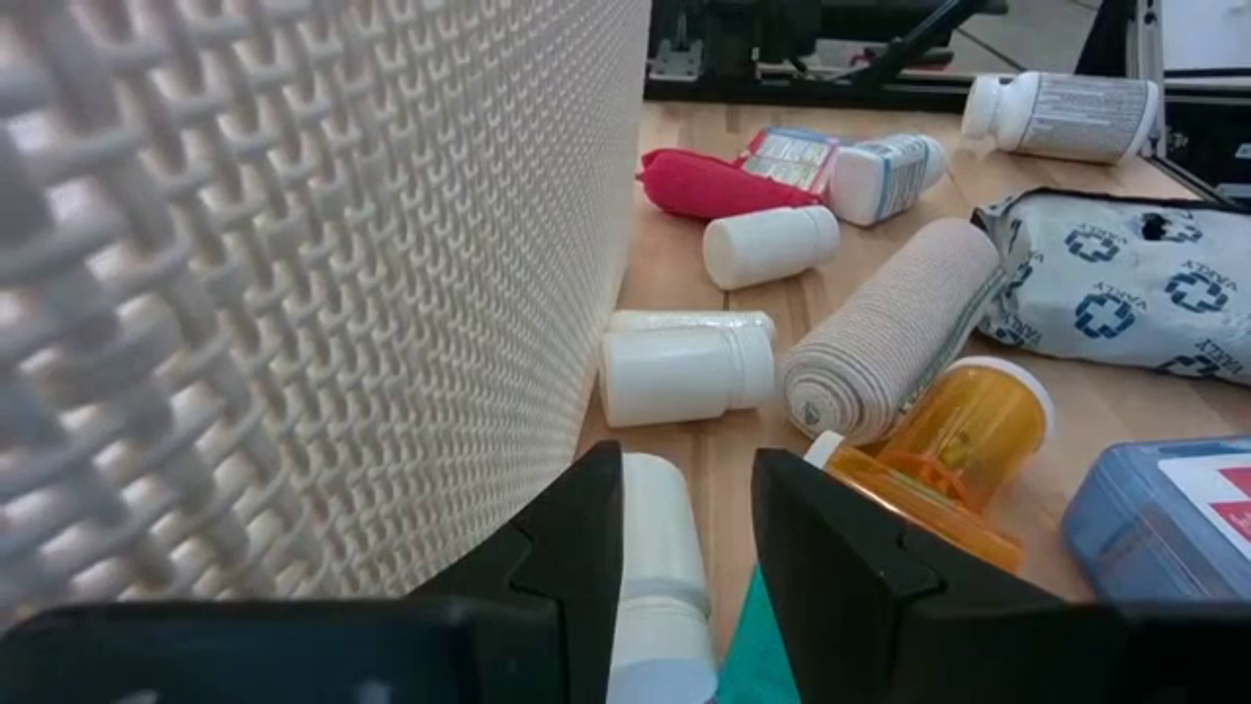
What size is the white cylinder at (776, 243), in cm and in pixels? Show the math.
True size: about 7.6 cm
Opposite edges: (704, 258), (838, 231)
Size in pixels = sqrt((838 - 704)^2 + (258 - 231)^2) = 137 px
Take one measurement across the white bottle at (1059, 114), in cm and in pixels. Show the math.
True size: about 6.0 cm
Opposite edges: (1055, 157), (1064, 75)
Size in pixels = sqrt((1064 - 1055)^2 + (157 - 75)^2) = 82 px
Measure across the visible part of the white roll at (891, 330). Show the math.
True size: about 4.5 cm
Opposite edges: (855, 294), (935, 374)
Size in pixels = sqrt((935 - 855)^2 + (374 - 294)^2) = 113 px
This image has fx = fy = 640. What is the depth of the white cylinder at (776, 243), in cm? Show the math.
Depth = focal length * true size / size in pixels = 640 * 7.6 / 137 = 35.5 cm
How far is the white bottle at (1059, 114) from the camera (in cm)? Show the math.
Depth = focal length * true size / size in pixels = 640 * 6.0 / 82 = 46.8 cm
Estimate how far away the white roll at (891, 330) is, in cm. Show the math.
Depth = focal length * true size / size in pixels = 640 * 4.5 / 113 = 25.5 cm
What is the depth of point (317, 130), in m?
0.07
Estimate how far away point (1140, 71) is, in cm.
53.8
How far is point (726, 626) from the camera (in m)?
0.19
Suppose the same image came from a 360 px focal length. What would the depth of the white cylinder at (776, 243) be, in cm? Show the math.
Depth = focal length * true size / size in pixels = 360 * 7.6 / 137 = 20.0 cm
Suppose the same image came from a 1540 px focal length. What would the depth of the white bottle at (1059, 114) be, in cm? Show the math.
Depth = focal length * true size / size in pixels = 1540 * 6.0 / 82 = 112.7 cm
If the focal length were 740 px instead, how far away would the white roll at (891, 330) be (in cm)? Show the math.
Depth = focal length * true size / size in pixels = 740 * 4.5 / 113 = 29.5 cm
